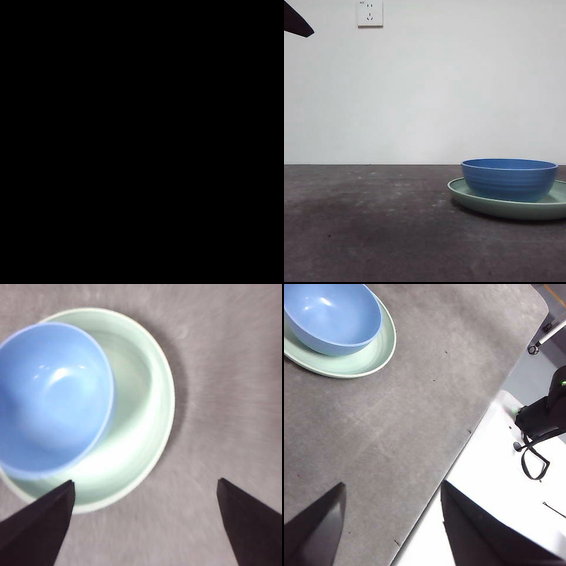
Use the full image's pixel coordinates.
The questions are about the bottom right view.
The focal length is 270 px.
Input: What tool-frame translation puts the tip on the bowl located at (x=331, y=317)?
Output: To get to the bowl located at (x=331, y=317): 97 mm left, 83 mm up and 336 mm forward.
